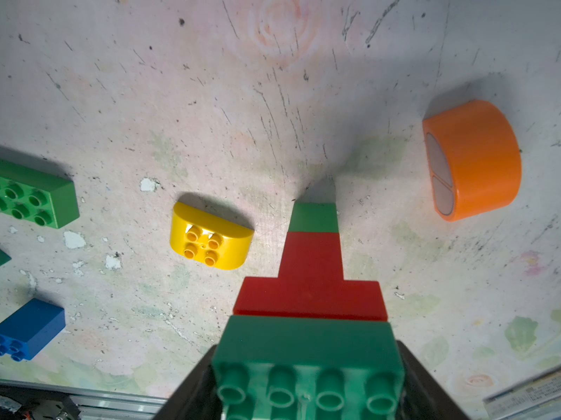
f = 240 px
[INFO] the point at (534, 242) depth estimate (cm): 16.5
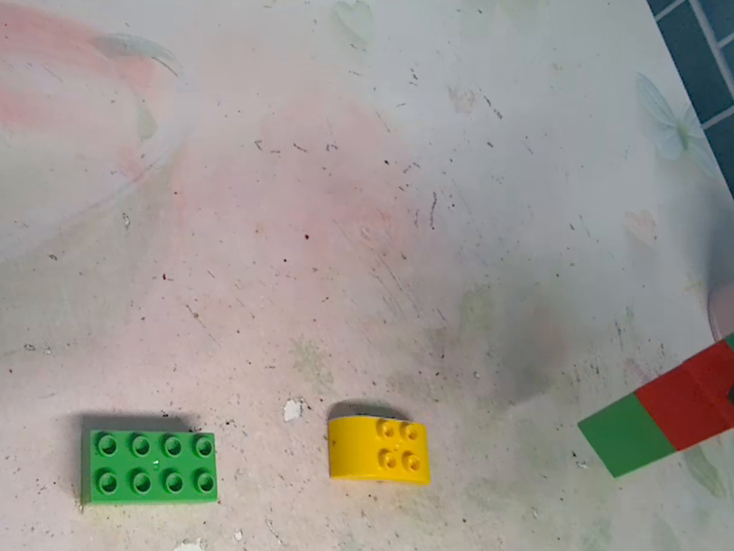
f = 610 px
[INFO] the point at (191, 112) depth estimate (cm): 37.1
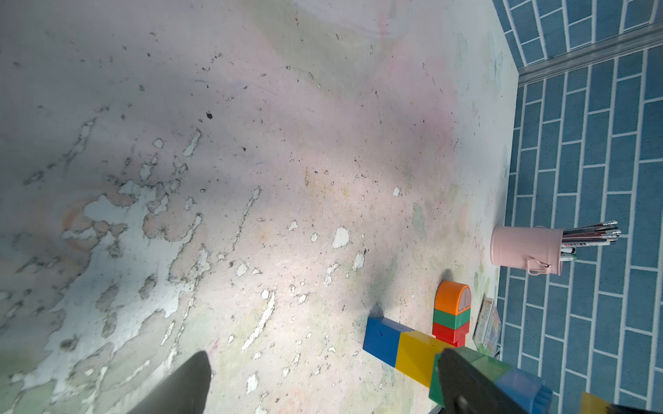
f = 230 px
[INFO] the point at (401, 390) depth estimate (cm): 30.6
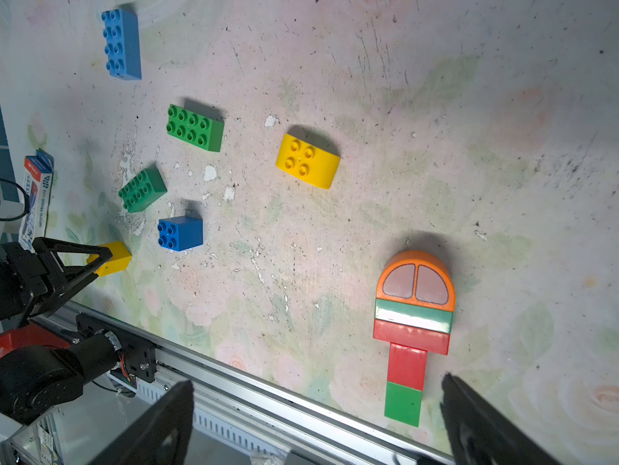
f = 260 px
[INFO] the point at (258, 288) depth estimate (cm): 32.8
